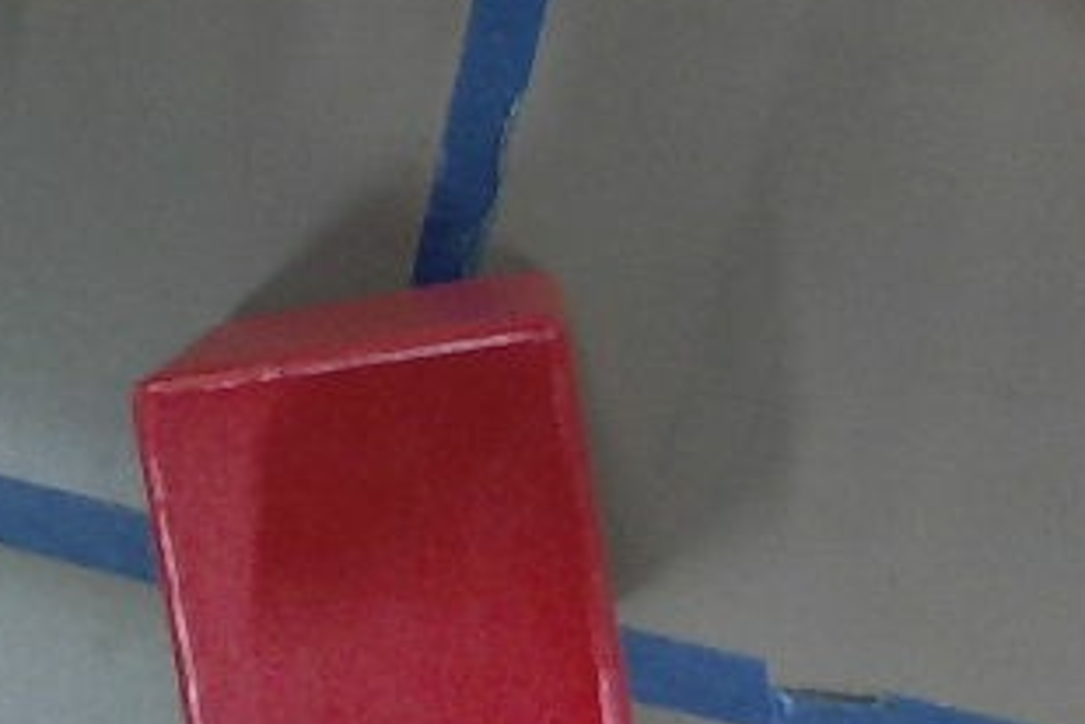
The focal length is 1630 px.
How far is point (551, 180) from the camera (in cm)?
21.9
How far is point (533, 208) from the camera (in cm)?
21.9
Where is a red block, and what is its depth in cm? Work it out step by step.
Position in the image: (365, 470)
Endpoints: (162, 582), (594, 510)
Apparent size = √((594 - 162)² + (582 - 510)²) = 438 px
True size ≈ 4.7 cm
Depth = focal length · true size / apparent size = 1630 · 4.7 / 438 = 17.5 cm
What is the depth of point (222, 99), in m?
0.224
